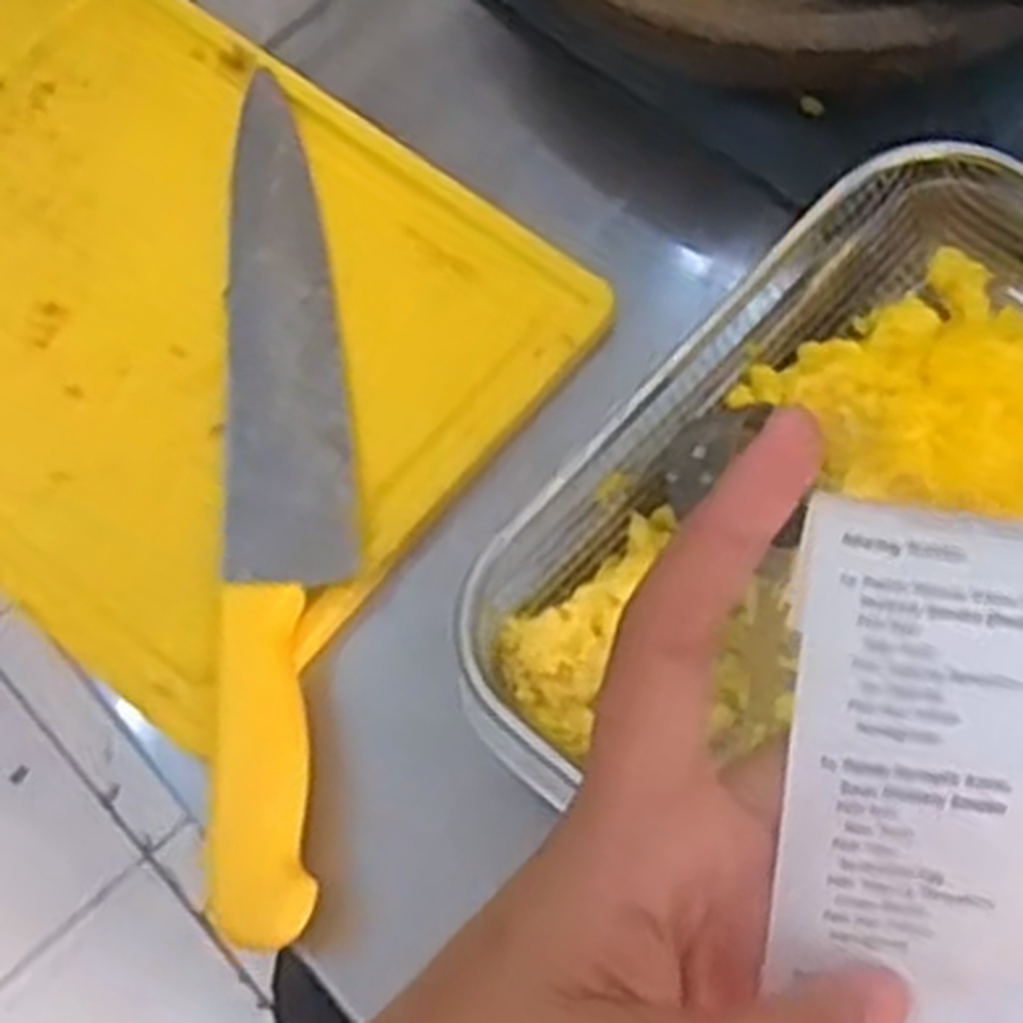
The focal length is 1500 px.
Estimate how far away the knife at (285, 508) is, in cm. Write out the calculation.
Opposite edges: (274, 77), (252, 950)
Actual span across the line of sight: about 33.6 cm
Span in the image = sqrt((274 - 252)^2 + (950 - 77)^2) = 873 px
Distance from the camera = focal length * actual span / span in the image = 1500 * 33.6 / 873 = 57.7 cm
